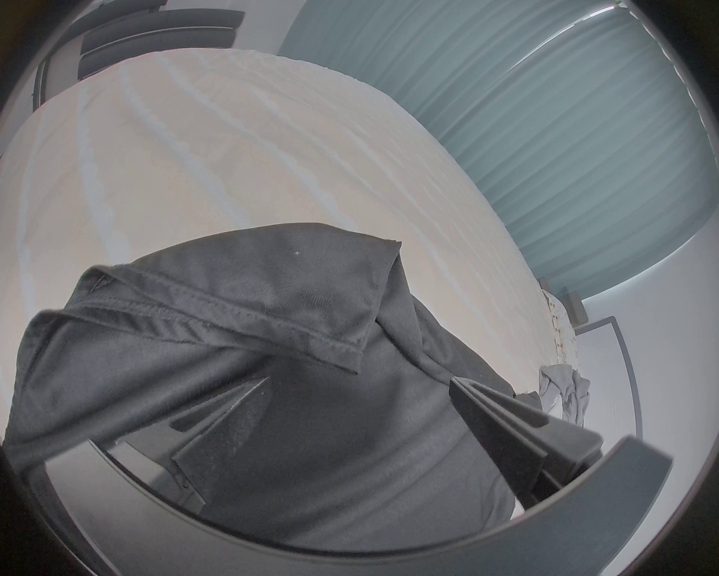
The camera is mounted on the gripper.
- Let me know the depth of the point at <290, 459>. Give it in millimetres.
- 75mm.
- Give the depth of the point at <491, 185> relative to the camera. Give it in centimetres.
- 102.2cm.
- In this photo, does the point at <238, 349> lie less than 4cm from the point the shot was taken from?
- No.
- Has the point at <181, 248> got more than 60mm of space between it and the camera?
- Yes.
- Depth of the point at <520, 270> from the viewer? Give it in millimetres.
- 642mm.
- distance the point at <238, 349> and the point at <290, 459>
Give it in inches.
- 2.4in.
